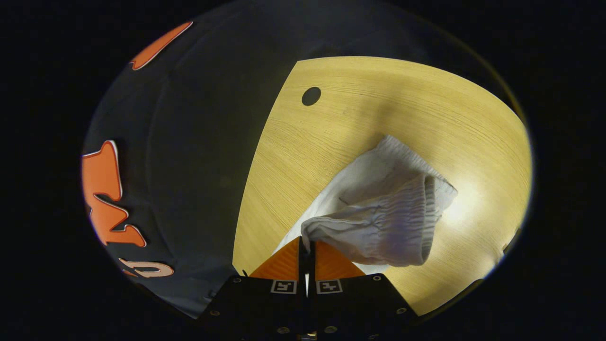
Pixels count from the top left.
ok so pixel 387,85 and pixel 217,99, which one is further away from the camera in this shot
Pixel 217,99 is the farther one.
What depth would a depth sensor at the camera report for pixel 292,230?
31 centimeters, roughly.
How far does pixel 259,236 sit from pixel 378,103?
My estimate is 48 centimeters.
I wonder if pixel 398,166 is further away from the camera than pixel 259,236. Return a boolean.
false
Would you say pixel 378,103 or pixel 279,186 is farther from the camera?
Pixel 279,186 is the more distant one.
